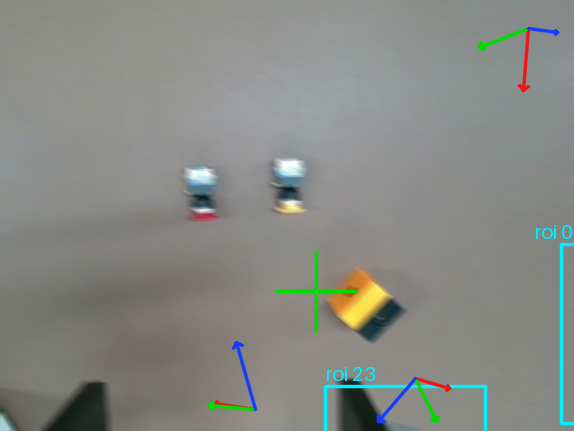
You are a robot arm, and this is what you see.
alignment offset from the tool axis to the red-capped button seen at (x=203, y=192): left 5.2 cm, up 8.4 cm
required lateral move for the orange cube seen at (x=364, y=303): right
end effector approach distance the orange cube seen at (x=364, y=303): 39.7 cm
